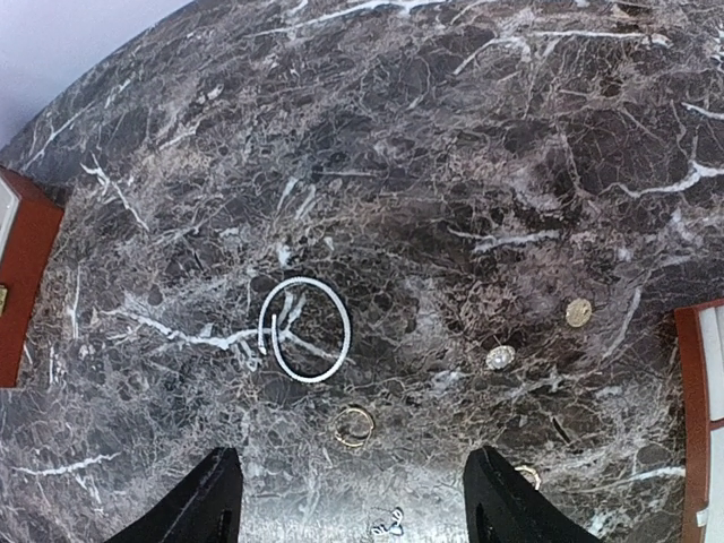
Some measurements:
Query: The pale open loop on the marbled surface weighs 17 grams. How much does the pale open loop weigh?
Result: 17 grams
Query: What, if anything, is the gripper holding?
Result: Nothing
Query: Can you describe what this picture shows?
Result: Two dark gripper fingers are over a dark marbled surface with a pale open loop, a few small shiny pieces resembling jewelry, and reddish-brown box-like objects at the left and right edges.
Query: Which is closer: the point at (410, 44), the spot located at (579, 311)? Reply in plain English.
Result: Going with the spot located at (579, 311).
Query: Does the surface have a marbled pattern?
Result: Yes, the dark surface is covered in pale marble-like veins.
